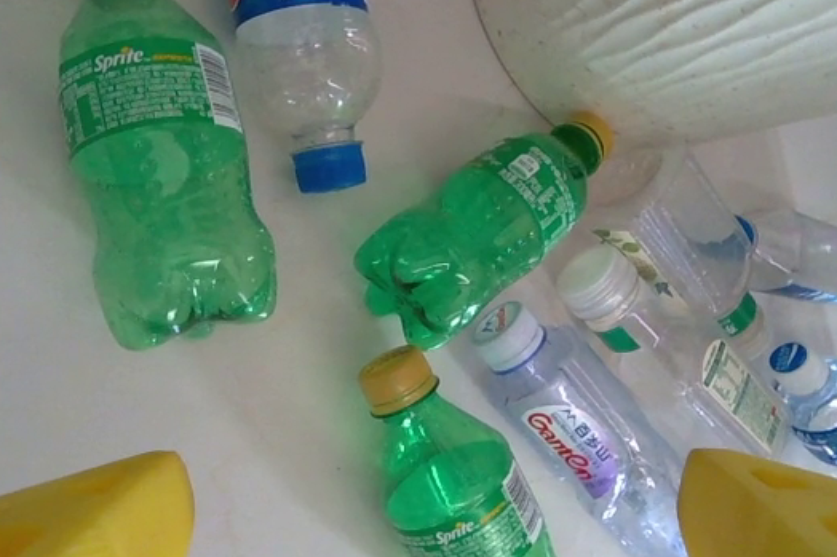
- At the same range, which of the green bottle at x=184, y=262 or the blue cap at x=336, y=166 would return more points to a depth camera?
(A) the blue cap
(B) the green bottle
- B
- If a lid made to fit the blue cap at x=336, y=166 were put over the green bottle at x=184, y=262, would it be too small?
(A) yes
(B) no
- A
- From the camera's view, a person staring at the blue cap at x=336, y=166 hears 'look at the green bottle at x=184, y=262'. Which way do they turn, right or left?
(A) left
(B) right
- A
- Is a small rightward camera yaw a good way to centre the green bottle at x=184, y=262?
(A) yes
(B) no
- B
